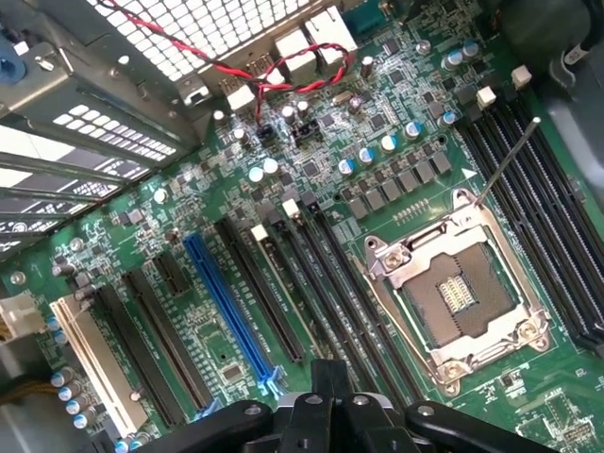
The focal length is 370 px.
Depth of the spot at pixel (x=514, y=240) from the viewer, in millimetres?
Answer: 207 millimetres.
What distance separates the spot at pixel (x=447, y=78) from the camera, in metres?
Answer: 0.206 metres.
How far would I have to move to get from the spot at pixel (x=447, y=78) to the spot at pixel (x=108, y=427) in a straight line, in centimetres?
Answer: 28.3 centimetres.
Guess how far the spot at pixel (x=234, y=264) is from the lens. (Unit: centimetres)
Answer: 21.4 centimetres.
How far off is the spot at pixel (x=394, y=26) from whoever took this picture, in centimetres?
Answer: 20.7 centimetres.
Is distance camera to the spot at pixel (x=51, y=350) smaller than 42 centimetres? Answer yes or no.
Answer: Yes.
